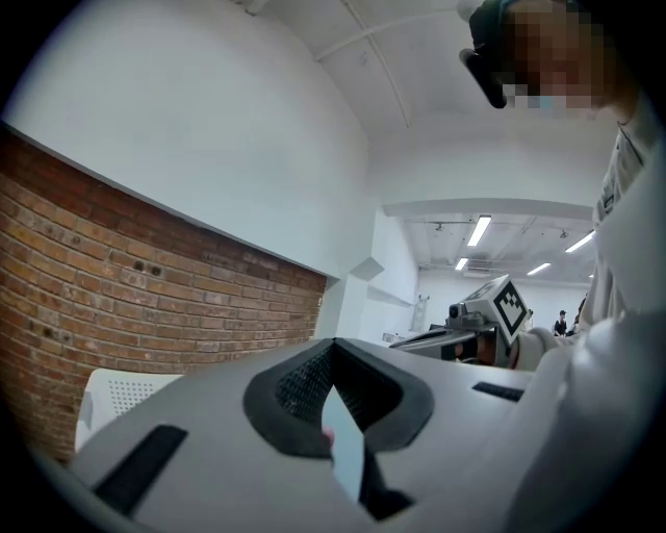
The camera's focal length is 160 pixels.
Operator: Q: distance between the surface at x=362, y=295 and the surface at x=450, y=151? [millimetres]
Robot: 1592 millimeters
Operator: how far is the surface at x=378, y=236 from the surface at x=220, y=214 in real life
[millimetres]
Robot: 1094 millimeters
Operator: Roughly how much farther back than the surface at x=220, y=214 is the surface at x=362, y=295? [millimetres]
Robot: 914 millimeters
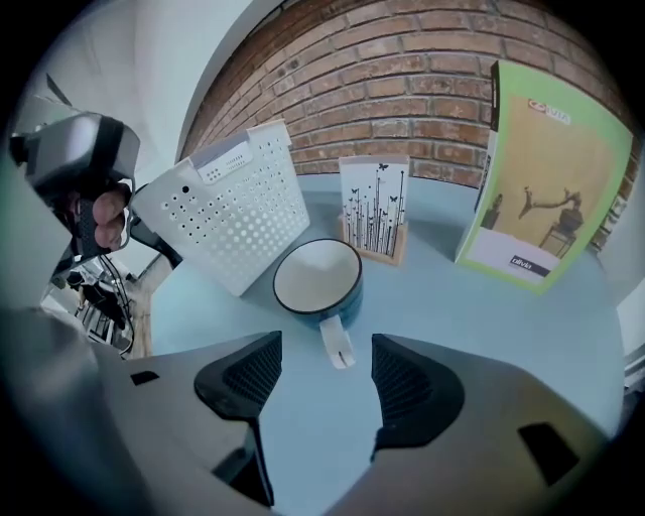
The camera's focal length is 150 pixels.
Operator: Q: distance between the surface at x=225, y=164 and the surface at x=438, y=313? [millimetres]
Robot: 317 millimeters
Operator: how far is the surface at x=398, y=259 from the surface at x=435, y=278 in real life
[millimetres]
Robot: 59 millimeters
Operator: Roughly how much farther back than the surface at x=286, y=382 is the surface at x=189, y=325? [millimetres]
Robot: 82 millimeters
